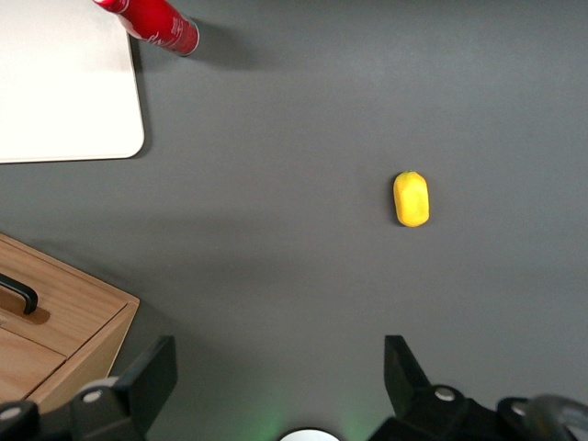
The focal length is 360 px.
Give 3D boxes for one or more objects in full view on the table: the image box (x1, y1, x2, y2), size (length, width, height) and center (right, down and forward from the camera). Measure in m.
- yellow toy corn: [393, 171, 429, 227], [0.078, 0.045, 0.048], [0.165, -0.034, 0.510] m

